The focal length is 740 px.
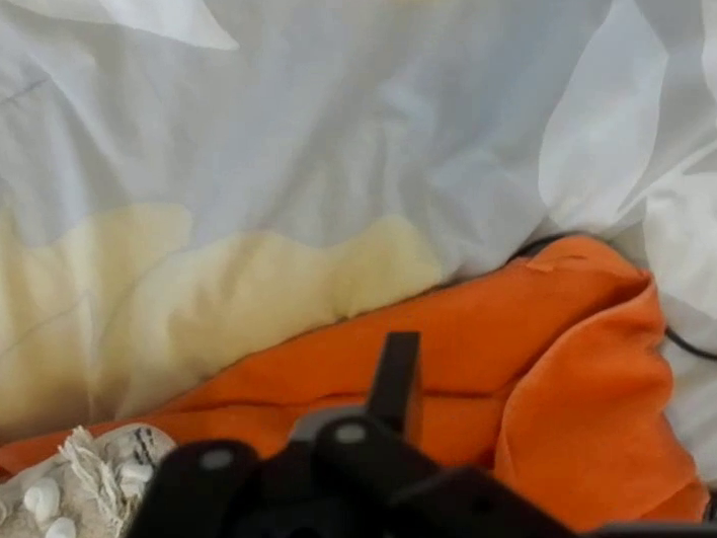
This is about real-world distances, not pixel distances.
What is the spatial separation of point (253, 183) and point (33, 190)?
0.114 meters

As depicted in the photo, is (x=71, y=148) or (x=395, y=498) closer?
(x=395, y=498)

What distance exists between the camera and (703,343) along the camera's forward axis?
49.4 centimetres

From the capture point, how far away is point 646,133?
46.1 centimetres

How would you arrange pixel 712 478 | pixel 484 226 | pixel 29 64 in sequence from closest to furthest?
1. pixel 29 64
2. pixel 484 226
3. pixel 712 478

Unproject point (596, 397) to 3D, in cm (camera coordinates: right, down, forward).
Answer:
(15.3, 8.3, 46.0)

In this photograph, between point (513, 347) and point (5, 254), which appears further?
point (513, 347)

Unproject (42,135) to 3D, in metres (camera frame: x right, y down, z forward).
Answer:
(-0.165, -0.071, 0.429)

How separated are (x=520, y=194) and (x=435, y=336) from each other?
0.347 ft

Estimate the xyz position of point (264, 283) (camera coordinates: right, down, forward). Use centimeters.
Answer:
(-5.5, 0.9, 46.2)

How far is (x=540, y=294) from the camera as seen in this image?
47.3cm

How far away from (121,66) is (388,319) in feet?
0.672

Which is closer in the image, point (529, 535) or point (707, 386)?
point (529, 535)

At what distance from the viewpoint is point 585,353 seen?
465 millimetres

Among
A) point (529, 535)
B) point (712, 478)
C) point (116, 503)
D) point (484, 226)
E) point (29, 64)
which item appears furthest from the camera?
point (712, 478)

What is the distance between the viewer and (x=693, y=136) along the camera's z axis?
0.464m

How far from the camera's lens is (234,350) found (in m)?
0.468

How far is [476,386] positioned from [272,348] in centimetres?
13.2

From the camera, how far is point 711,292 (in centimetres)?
48.7

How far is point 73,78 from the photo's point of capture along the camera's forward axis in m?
0.423

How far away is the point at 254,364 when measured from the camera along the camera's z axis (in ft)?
1.517

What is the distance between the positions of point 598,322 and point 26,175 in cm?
34.3

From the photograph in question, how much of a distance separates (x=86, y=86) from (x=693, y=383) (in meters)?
0.425
